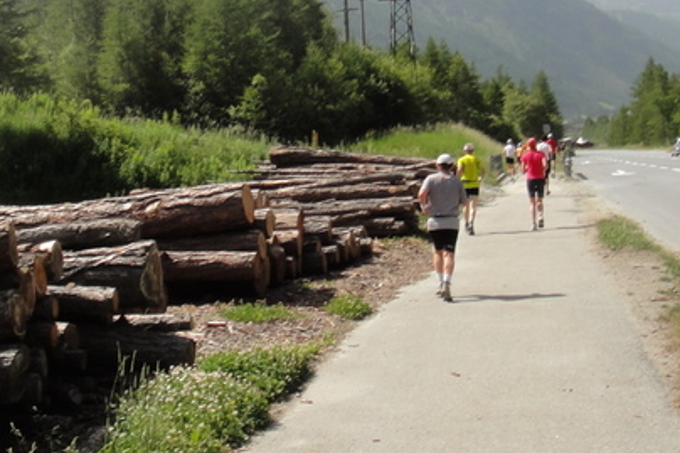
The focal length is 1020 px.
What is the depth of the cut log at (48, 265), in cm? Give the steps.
Edge pixels: (42, 241), (59, 280)
True size ≈ 33.9 cm
Apparent size = √((59 − 42)² + (280 − 241)²) = 43 px
Depth = focal length × true size ÷ apparent size = 1020 × 33.9 ÷ 43 = 804.1 cm
